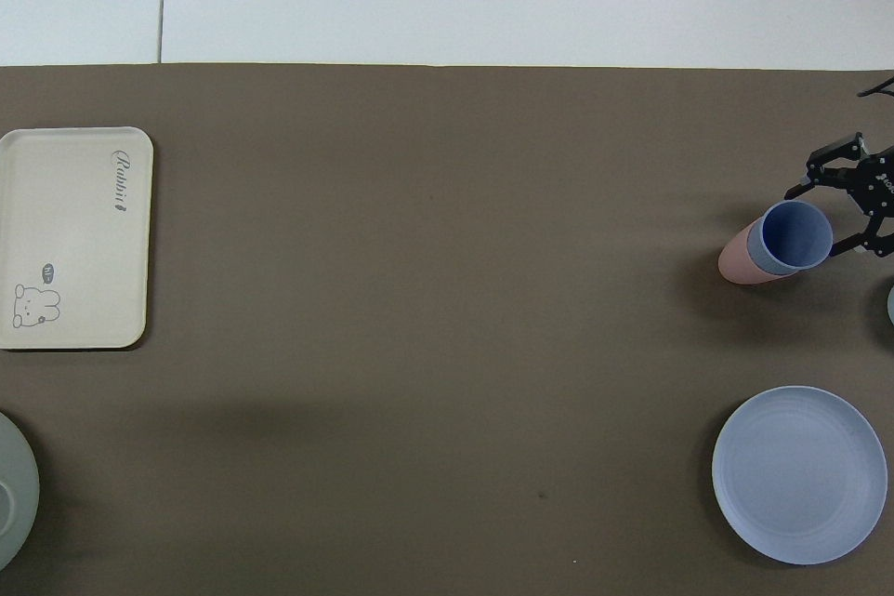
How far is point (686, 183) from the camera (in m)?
0.884
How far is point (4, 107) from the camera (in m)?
0.893
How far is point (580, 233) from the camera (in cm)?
87.5
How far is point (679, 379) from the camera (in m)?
0.850
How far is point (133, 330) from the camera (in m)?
0.846
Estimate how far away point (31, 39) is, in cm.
91.3
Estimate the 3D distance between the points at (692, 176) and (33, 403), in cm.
94.5
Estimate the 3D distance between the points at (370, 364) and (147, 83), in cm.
50.5
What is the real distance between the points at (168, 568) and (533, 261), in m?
0.626
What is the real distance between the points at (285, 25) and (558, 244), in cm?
49.8
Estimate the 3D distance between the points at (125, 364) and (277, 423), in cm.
21.7
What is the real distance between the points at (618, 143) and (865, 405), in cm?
48.0
